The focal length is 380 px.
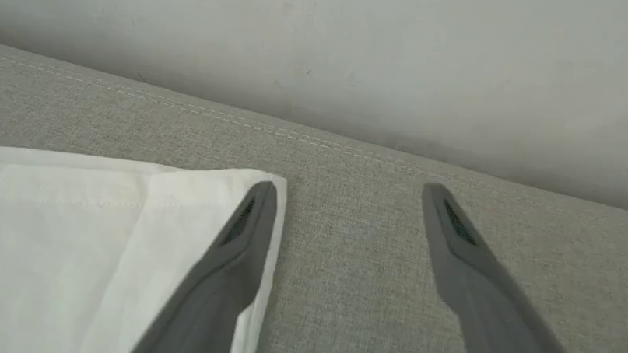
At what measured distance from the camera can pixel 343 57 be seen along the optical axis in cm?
24.8

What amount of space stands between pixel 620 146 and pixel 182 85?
0.348 meters

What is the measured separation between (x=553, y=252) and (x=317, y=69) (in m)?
0.186

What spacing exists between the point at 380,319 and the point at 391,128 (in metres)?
0.175

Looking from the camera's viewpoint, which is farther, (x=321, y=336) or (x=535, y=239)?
(x=535, y=239)

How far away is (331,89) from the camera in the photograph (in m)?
0.284

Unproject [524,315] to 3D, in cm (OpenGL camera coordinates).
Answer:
(3.8, -2.6, -6.8)

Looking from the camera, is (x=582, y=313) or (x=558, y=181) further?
(x=558, y=181)

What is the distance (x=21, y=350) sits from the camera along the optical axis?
15.8cm

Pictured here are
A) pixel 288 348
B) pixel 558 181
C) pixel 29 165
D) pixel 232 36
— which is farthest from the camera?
pixel 558 181

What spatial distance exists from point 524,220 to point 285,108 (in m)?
0.204

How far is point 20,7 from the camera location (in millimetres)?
300

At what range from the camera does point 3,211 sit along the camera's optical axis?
0.596 feet

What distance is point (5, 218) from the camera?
18.0 cm

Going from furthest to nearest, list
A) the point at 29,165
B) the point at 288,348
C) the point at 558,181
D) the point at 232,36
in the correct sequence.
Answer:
the point at 558,181 → the point at 232,36 → the point at 29,165 → the point at 288,348

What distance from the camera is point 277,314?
0.171 meters

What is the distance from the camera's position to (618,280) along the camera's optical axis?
0.626 feet

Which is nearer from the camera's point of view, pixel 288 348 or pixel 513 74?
pixel 288 348

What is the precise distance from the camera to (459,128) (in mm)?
284

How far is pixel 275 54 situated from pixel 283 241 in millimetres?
140

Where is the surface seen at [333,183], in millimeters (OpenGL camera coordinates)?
(10, -4, -208)

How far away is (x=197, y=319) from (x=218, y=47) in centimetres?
24.0

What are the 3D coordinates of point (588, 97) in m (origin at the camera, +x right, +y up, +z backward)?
(0.167, 0.047, -0.214)
